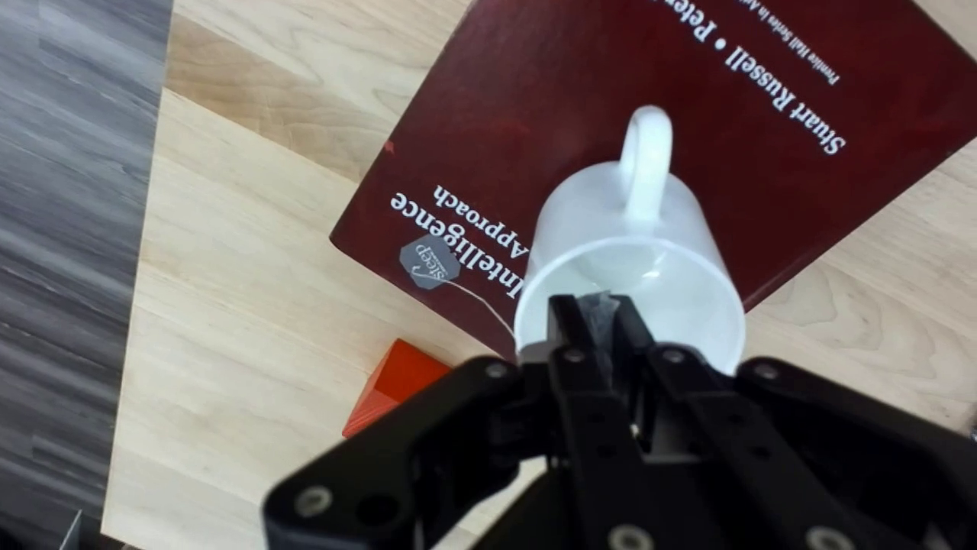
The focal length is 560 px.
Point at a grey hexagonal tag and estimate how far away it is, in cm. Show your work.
Location: (429, 262)
Edge pixels: (418, 239), (441, 284)
Span in pixels = sqrt((441 - 418)^2 + (284 - 239)^2) = 51 px
Actual span ≈ 2.7 cm
Distance from the camera = focal length * actual span / span in pixels = 560 * 2.7 / 51 = 29.6 cm
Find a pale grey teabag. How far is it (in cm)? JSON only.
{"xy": [601, 324], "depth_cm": 16.4}
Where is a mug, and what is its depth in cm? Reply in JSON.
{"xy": [687, 297], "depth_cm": 23.2}
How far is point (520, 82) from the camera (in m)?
0.244
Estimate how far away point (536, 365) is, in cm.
13.2
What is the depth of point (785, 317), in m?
0.324
